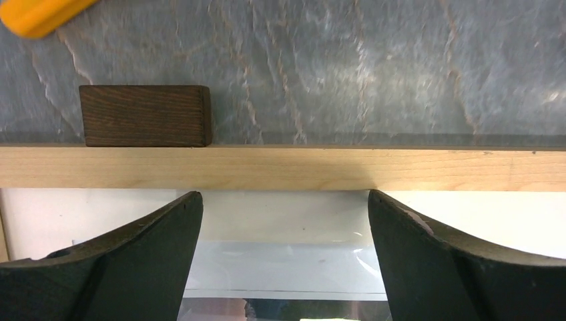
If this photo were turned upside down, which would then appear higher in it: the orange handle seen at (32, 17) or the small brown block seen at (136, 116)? The small brown block
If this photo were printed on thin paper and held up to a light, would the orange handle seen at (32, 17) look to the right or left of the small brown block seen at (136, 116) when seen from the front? Left
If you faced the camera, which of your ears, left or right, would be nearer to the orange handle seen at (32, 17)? Right
